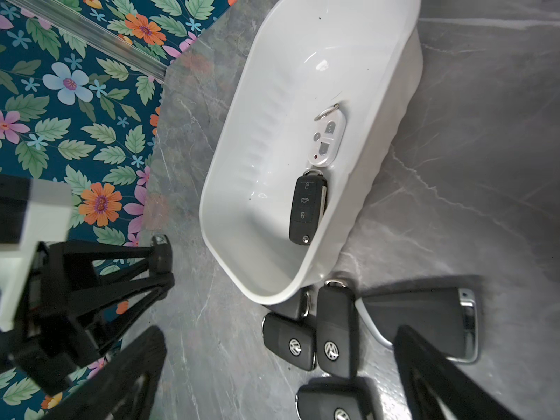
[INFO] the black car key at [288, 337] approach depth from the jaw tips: 80mm.
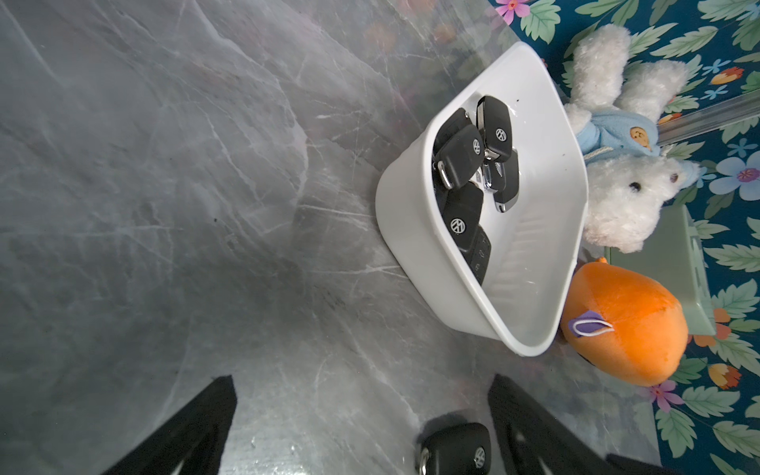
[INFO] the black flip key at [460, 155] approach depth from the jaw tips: 153mm.
